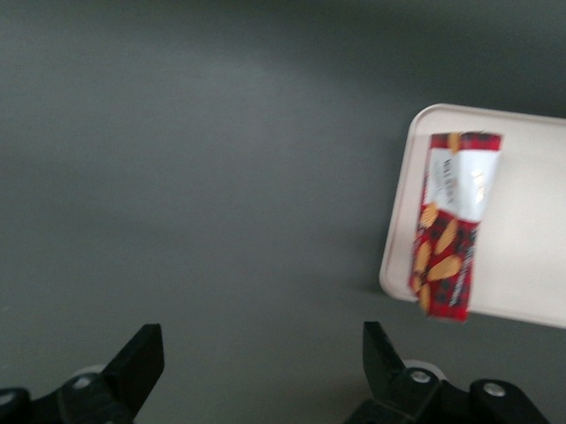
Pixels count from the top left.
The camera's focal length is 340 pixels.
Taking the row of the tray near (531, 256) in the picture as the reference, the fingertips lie below it.
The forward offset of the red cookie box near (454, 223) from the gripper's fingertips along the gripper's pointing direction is 205mm.
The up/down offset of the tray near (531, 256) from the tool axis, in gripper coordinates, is 49mm down.
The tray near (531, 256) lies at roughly 456mm from the camera.
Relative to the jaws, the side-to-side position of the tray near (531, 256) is 344mm to the right.
